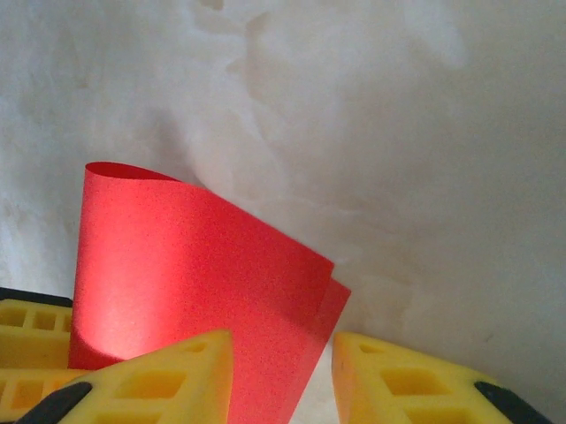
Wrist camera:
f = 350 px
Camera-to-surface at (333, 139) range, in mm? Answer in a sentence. The range from the camera to the surface at (333, 139) is 86 mm.
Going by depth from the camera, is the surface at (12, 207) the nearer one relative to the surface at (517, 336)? nope
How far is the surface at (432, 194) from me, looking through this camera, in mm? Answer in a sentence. The surface at (432, 194) is at a depth of 74 mm.
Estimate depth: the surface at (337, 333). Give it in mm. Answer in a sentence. By my estimate, the surface at (337, 333) is 89 mm from the camera.
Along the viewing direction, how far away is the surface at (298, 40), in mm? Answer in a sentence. The depth of the surface at (298, 40) is 87 mm.
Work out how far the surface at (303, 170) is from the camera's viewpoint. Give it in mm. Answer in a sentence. From the lens, the surface at (303, 170) is about 92 mm away.
